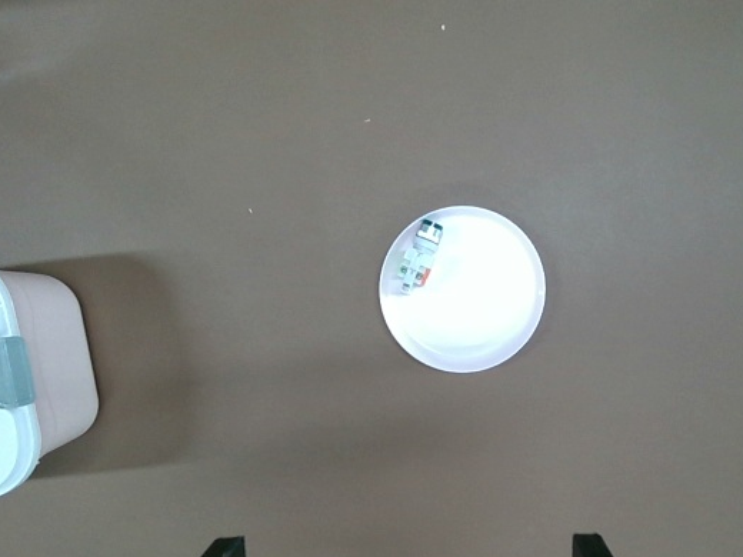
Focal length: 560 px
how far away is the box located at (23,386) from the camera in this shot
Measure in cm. About 50.7 cm from the camera.
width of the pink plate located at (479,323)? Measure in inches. Maybe 7.3 in.
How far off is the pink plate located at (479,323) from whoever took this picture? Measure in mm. It's 630 mm away.
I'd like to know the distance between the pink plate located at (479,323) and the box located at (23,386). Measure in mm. Approximately 451 mm.
